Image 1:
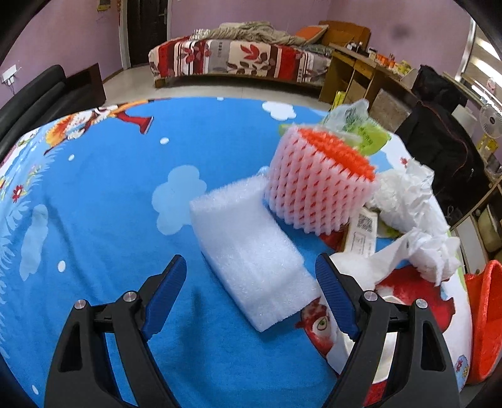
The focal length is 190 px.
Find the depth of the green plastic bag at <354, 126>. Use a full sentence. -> In this image, the depth of the green plastic bag at <354, 126> is roughly 6.1 inches.
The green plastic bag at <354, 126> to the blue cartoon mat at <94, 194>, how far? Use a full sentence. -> distance from the green plastic bag at <354, 126> to the blue cartoon mat at <94, 194> is roughly 11.1 inches
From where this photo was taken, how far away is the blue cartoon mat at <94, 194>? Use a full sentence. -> Measured from the camera, the blue cartoon mat at <94, 194> is 6.4 inches away.
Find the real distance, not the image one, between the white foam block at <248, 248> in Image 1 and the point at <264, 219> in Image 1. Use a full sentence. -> distance from the white foam block at <248, 248> in Image 1 to the point at <264, 219> in Image 1 is roughly 0.9 inches
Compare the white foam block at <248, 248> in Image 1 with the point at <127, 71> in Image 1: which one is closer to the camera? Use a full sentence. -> Of the two, the white foam block at <248, 248> in Image 1 and the point at <127, 71> in Image 1, the one nearest the camera is the white foam block at <248, 248> in Image 1.
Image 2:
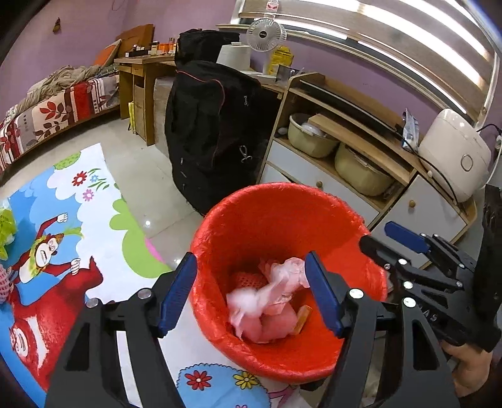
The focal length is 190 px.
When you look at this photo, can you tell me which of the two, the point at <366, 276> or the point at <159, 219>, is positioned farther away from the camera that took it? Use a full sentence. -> For the point at <366, 276> versus the point at <159, 219>, the deeper object is the point at <159, 219>.
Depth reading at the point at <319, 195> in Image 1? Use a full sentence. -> The depth of the point at <319, 195> in Image 1 is 5.1 inches.
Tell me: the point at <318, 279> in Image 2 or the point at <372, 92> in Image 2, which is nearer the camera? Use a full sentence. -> Comparing how far the point at <318, 279> in Image 2 and the point at <372, 92> in Image 2 are from the camera, the nearer is the point at <318, 279> in Image 2.
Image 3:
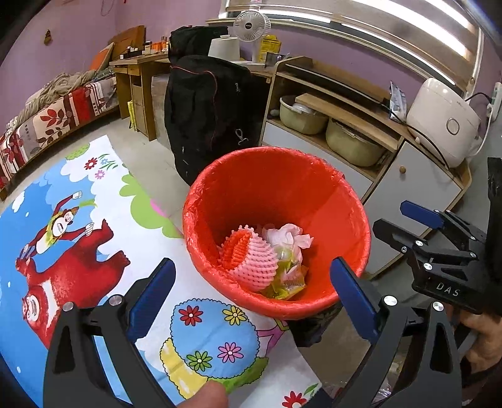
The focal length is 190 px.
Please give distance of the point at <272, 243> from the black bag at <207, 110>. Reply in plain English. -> Straight-line distance, the point at <272, 243> to the black bag at <207, 110>: 22.4 inches.
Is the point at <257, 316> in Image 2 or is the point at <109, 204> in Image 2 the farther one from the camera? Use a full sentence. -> Measured from the camera, the farther of the point at <257, 316> in Image 2 and the point at <109, 204> in Image 2 is the point at <257, 316> in Image 2.
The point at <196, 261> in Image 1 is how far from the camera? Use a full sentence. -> Looking through the camera, the point at <196, 261> in Image 1 is about 5.6 inches away.
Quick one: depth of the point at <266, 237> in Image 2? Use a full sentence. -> The point at <266, 237> in Image 2 sits 13.0 inches from the camera.
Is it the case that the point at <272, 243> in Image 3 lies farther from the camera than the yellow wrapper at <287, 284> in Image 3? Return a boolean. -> True
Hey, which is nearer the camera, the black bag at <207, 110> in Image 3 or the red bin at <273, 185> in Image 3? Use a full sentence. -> When the black bag at <207, 110> in Image 3 and the red bin at <273, 185> in Image 3 are compared by distance to the camera, the closer is the red bin.
